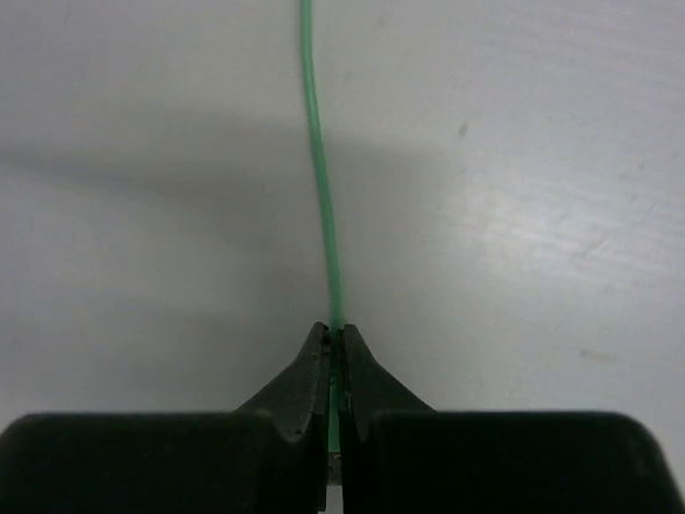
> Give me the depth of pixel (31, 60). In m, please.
0.157 m.
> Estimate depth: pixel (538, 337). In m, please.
0.146 m.
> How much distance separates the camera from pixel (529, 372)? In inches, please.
5.8 in.
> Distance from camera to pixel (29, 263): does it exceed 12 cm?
Yes.
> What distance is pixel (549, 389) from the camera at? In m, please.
0.147 m.
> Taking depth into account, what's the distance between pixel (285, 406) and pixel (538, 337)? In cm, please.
9.8 cm.
